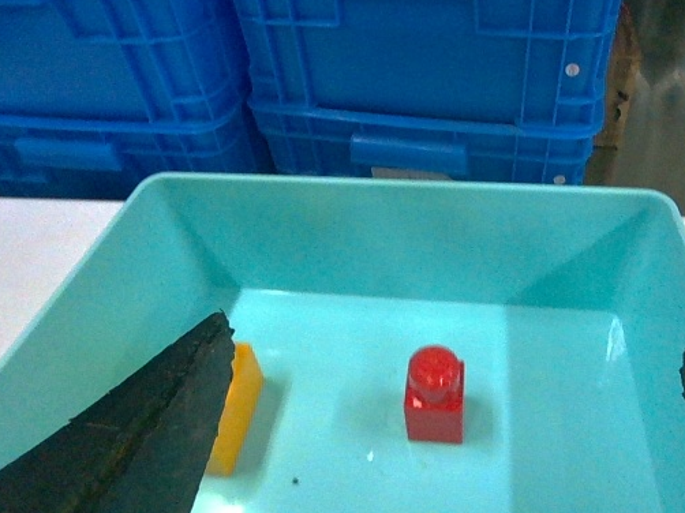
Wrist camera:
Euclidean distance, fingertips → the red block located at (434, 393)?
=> 187 mm
